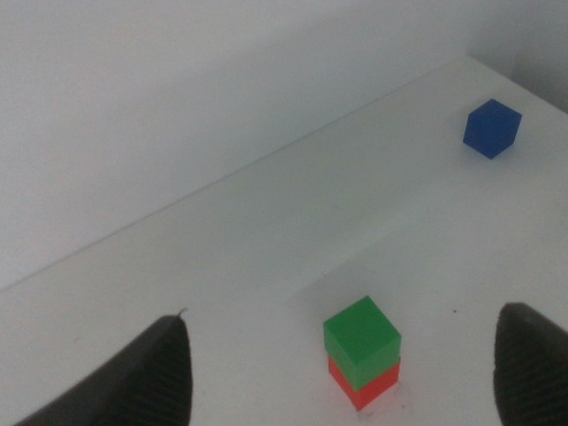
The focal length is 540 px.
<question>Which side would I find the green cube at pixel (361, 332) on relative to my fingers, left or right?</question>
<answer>Hmm, right.</answer>
